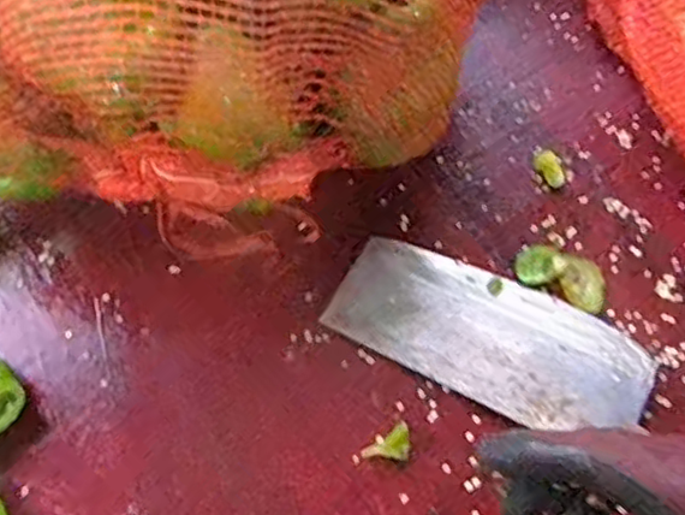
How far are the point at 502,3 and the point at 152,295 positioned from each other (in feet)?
1.208

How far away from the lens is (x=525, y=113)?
577mm

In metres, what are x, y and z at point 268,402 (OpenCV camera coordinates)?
(-0.048, 0.093, 0.487)

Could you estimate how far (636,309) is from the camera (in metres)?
0.510

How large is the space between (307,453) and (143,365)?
0.402 ft

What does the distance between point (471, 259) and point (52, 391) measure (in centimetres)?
29.3

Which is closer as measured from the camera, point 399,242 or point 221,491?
point 221,491

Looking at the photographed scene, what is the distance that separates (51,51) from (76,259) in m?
0.219

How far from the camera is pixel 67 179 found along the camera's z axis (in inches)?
17.12

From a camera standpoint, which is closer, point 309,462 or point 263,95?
point 263,95

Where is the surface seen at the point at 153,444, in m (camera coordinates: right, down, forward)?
(-0.119, 0.117, 0.473)

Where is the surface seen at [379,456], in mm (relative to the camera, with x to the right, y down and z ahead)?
(23, 123, 467)

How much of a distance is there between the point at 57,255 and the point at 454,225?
281mm

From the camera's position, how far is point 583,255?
20.75 inches

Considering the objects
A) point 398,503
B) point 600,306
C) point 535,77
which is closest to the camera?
point 398,503

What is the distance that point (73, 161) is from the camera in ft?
1.375

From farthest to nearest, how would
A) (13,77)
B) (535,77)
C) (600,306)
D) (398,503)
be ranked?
(535,77) → (600,306) → (398,503) → (13,77)

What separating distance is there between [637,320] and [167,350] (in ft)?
1.029

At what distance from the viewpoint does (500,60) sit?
0.598 meters

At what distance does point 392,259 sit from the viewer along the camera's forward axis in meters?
0.526

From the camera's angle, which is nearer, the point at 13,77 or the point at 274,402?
the point at 13,77

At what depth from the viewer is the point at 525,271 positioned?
52.0 cm

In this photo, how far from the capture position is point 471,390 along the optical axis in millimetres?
477
